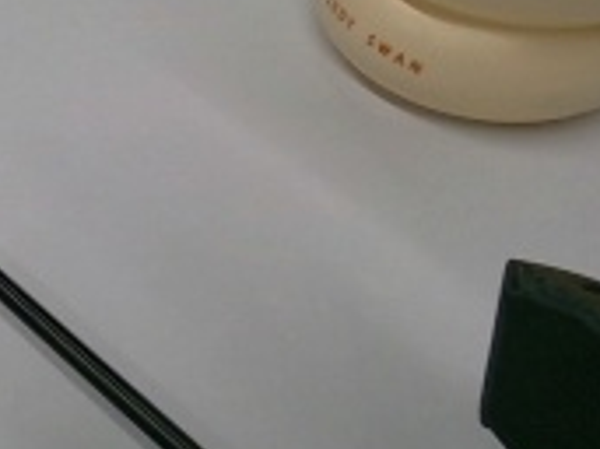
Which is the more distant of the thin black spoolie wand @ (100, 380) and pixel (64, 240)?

The more distant is pixel (64, 240).

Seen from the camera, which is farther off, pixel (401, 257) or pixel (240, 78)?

Pixel (240, 78) sits farther back.

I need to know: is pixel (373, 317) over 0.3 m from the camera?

no

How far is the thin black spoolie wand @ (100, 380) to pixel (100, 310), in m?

My estimate is 0.020 m.

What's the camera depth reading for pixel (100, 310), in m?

It's 0.178 m away.

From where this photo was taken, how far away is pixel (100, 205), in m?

Maybe 0.198 m.

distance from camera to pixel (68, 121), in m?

0.216 m or so.

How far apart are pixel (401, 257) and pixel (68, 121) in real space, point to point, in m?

Roughly 0.101 m in a straight line.

